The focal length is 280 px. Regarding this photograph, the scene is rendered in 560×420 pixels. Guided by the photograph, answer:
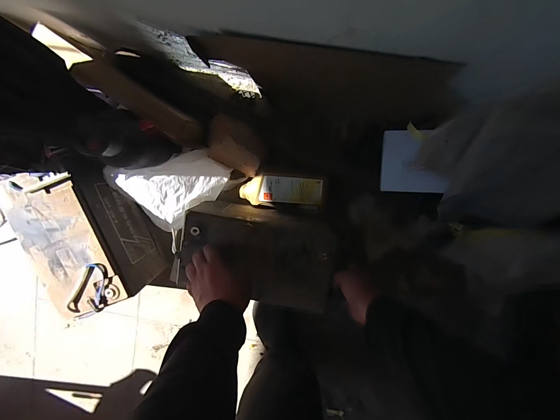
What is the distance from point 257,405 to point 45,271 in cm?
51.6

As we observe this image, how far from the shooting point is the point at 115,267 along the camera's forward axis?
0.599 meters

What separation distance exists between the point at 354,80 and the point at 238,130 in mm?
283

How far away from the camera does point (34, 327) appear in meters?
0.857

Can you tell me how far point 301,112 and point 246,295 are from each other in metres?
0.449

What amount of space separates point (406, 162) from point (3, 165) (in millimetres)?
848

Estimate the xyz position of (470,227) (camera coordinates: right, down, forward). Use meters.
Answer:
(0.433, 0.039, 0.645)

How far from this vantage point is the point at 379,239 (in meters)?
0.777

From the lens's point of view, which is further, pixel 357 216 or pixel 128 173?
pixel 357 216

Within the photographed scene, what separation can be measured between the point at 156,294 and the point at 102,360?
1.017 ft

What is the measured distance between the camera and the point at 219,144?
666 mm

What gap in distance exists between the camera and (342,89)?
0.651 meters

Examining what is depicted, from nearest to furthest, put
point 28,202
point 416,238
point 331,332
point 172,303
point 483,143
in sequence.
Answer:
point 483,143 → point 28,202 → point 416,238 → point 172,303 → point 331,332

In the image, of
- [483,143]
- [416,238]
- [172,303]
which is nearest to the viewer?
[483,143]

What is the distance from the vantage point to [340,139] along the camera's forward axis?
71.0 centimetres

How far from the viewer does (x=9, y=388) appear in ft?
3.067

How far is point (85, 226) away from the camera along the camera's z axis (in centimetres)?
57.6

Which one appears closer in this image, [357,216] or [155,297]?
[357,216]

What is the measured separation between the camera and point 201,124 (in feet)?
2.125

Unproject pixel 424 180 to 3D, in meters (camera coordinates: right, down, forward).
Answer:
(0.298, -0.060, 0.586)

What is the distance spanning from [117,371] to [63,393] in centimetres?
16.9

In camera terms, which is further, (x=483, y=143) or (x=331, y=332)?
(x=331, y=332)

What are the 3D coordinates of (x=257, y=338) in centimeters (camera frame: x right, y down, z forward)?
(-6.6, 37.7, 83.2)
